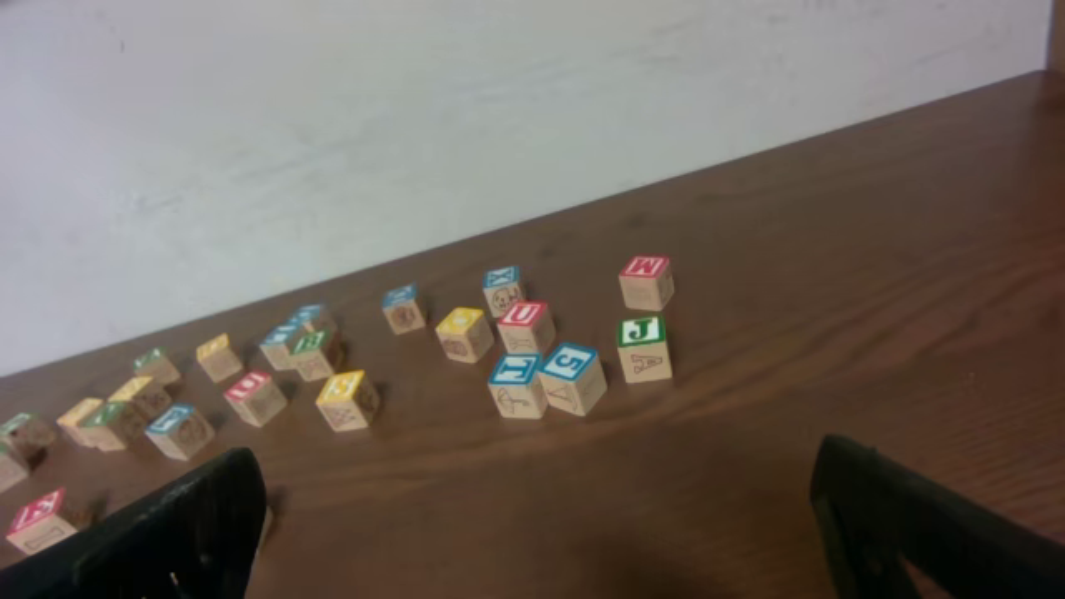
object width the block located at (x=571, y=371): 4.1 centimeters.
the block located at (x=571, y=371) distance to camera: 33.0 centimeters.
